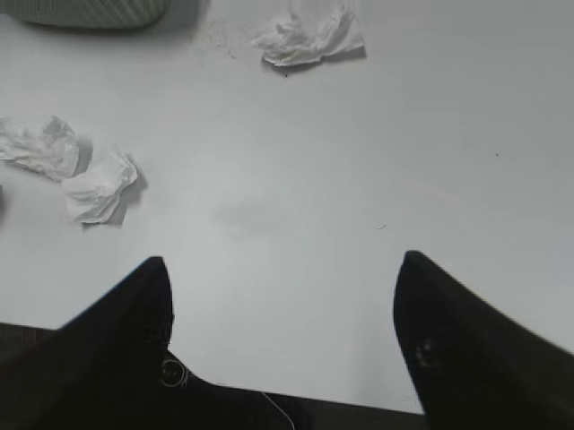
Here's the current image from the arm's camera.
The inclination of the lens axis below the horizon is 76 deg.
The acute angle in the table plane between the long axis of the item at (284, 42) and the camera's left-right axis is 12 deg.
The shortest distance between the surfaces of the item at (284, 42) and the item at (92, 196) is 15.0 centimetres.
